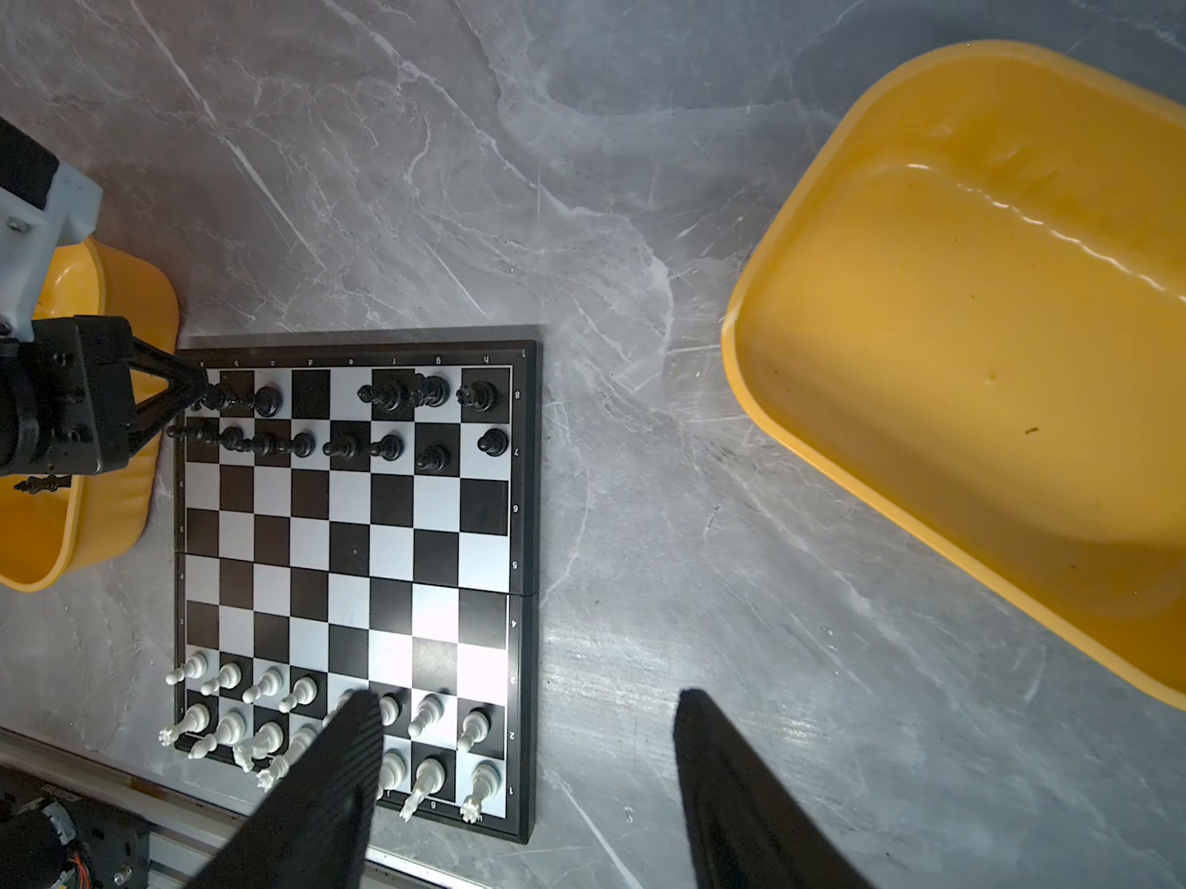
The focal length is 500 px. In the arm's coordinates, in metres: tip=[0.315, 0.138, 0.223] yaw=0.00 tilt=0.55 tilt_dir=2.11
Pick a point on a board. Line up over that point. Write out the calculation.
Board: pixel (358, 569)
Spot straight below the gripper: (630, 520)
Gap right in the image ≈ -0.175 m
Gap up in the image ≈ -0.036 m
Image right, in the arm's axes = (cos(yaw), sin(yaw)) = (cos(0.00), sin(0.00)) = (1.000, 0.000)
Image up, in the arm's axes = (-sin(yaw), cos(yaw)) = (0.000, 1.000)
Move = gap right · image right + gap up · image up = -0.175 · (1.000, 0.000) + (-0.036) · (0.000, 1.000) = (-0.175, -0.036) m
Target = tip + move = (0.315, 0.138) + (-0.175, -0.036) = (0.140, 0.102) m
Distance to move = √((-0.175)² + (-0.036)²) = 0.179 m
Already lined up (within 0.02 m)? 0.179 ≥ 0.02, so no
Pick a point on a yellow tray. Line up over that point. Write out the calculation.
Yellow tray: pixel (990, 341)
Spot straight below the gripper: (630, 520)
Gap right in the image ≈ 0.172 m
Gap up in the image ≈ 0.090 m
Image right, in the arm's axes = (cos(yaw), sin(yaw)) = (cos(0.00), sin(0.00)) = (1.000, 0.000)
Image up, in the arm's axes = (-sin(yaw), cos(yaw)) = (0.000, 1.000)
Move = gap right · image right + gap up · image up = 0.172 · (1.000, 0.000) + 0.090 · (0.000, 1.000) = (0.172, 0.090) m
Target = tip + move = (0.315, 0.138) + (0.172, 0.090) = (0.487, 0.228) m
Distance to move = √(0.172² + 0.090²) = 0.194 m
Already lined up (within 0.02 m)? 0.194 ≥ 0.02, so no
